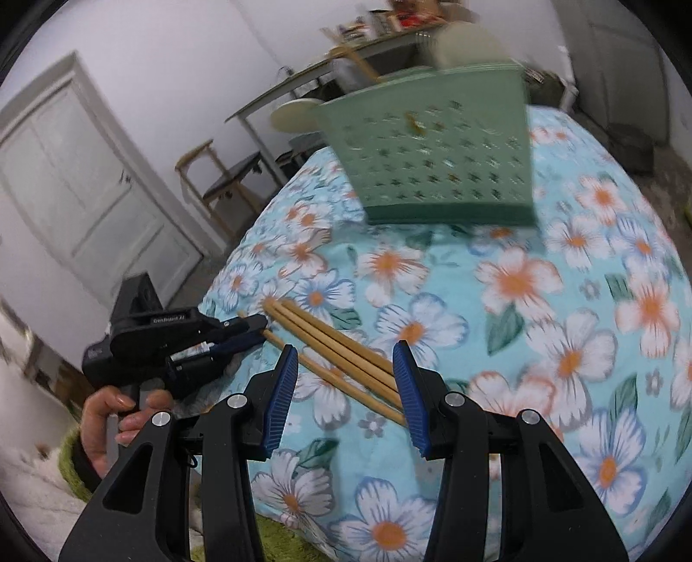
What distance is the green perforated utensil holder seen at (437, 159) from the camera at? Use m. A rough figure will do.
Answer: 0.19 meters
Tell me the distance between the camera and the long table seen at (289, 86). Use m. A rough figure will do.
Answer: 0.93 meters
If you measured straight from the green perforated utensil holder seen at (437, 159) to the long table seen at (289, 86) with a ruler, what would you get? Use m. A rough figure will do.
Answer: 1.13 meters
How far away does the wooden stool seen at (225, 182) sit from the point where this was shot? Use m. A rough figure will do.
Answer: 1.38 meters
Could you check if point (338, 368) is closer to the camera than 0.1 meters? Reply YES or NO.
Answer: NO
